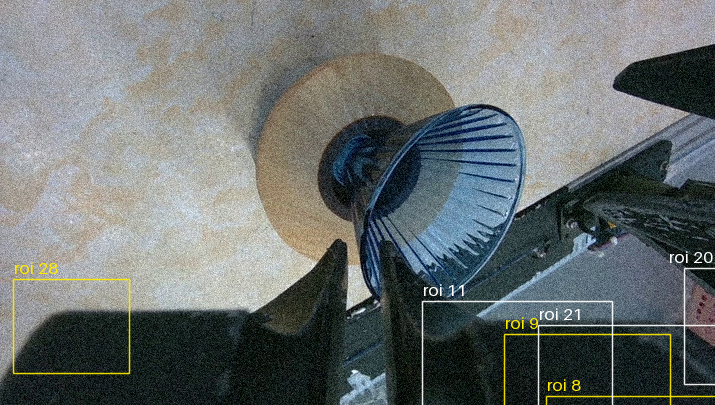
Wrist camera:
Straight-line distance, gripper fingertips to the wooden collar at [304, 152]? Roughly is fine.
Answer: About 6 cm.
